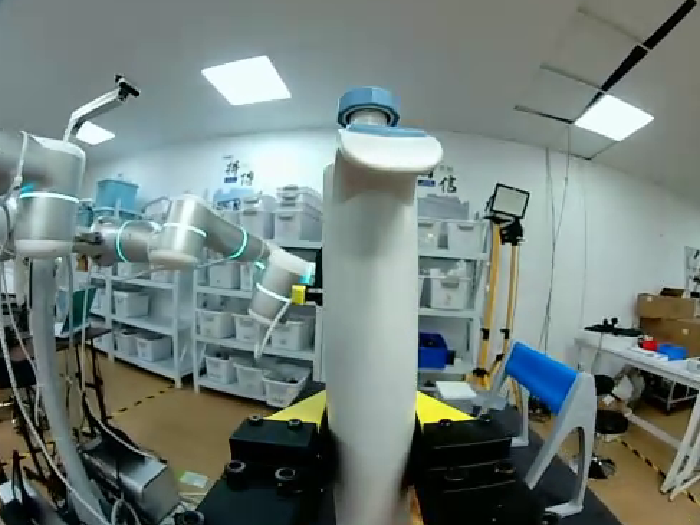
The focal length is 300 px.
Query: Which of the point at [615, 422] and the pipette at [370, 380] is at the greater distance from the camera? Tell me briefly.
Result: The point at [615, 422] is more distant.
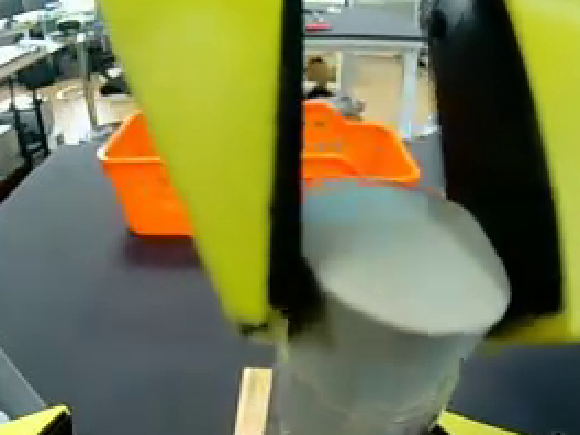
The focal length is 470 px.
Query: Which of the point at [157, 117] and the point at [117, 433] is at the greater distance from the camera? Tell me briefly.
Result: The point at [117, 433] is more distant.
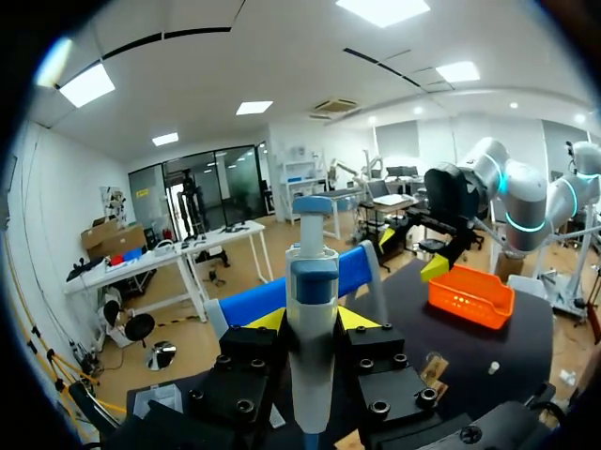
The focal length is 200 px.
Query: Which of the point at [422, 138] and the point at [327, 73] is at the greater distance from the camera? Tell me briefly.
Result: The point at [422, 138] is more distant.
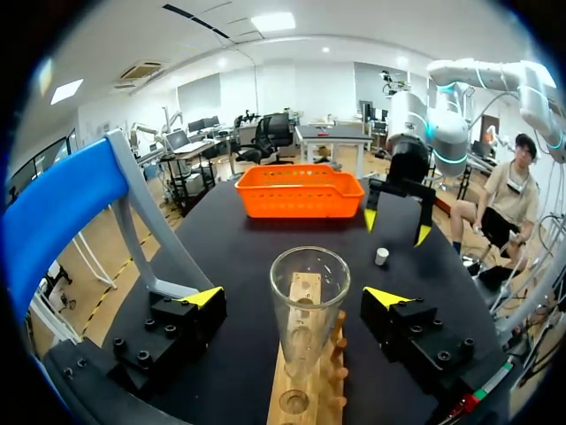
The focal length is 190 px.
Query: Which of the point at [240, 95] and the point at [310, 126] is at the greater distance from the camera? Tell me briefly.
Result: The point at [240, 95] is more distant.
